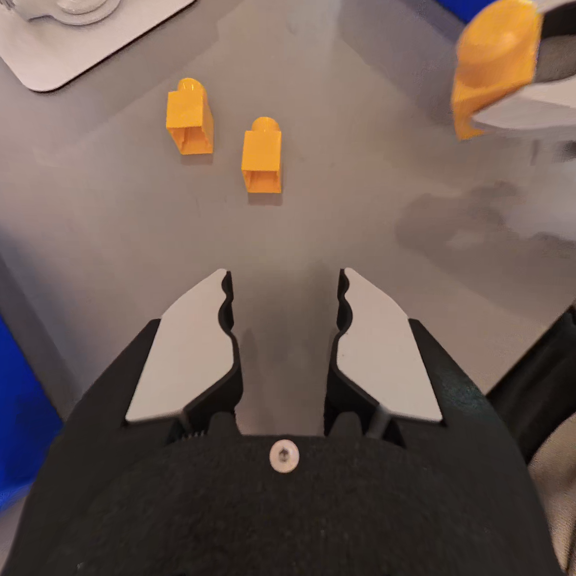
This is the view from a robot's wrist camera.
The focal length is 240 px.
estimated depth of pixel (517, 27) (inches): 4.1
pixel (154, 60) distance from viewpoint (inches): 10.3
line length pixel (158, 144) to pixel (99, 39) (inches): 6.0
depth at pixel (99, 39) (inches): 10.4
